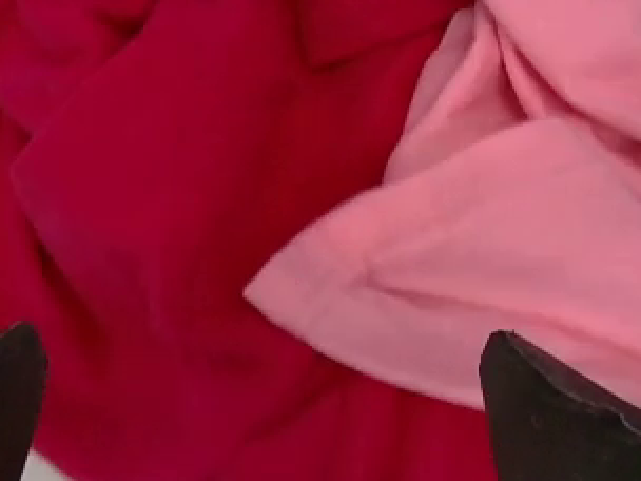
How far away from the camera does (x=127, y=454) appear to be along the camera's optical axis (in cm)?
26.4

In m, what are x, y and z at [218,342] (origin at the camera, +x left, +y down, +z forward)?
(0.030, 0.030, 0.239)

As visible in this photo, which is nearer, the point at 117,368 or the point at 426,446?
the point at 426,446

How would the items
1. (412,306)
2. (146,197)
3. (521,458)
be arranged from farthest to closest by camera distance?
1. (412,306)
2. (146,197)
3. (521,458)

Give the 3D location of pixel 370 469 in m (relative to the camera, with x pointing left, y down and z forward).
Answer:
(-0.014, 0.066, 0.237)

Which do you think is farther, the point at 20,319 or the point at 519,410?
the point at 20,319

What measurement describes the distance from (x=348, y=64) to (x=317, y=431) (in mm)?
147

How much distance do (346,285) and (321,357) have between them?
2.5 cm

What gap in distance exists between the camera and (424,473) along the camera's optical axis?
0.237 metres

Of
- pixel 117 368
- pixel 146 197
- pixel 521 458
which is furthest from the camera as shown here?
pixel 117 368

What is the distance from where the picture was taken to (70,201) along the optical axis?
0.234 m

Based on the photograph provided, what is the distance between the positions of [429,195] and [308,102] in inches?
2.78

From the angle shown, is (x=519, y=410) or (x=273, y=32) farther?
(x=273, y=32)

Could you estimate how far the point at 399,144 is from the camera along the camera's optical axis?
293 mm

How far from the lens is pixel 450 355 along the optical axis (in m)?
0.245

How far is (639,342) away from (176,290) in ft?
0.444

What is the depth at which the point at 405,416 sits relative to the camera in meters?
0.243

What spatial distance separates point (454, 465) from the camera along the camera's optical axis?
240mm

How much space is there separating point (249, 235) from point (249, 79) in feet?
0.159

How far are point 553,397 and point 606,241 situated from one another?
14.8cm

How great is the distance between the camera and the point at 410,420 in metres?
0.243

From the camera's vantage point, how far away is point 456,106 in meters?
0.287

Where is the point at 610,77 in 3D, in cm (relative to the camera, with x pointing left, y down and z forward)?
(-9.4, -5.3, 27.3)
